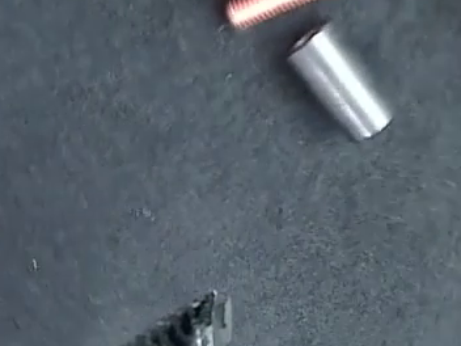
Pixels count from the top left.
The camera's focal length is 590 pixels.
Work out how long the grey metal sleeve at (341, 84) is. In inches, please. I'd put the grey metal sleeve at (341, 84) at 1.6 in.
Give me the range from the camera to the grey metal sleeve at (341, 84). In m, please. The camera is 0.193 m from the grey metal sleeve at (341, 84).
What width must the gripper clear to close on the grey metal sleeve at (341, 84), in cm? 1.7 cm
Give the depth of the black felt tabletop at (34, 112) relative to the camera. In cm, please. About 20.1 cm.
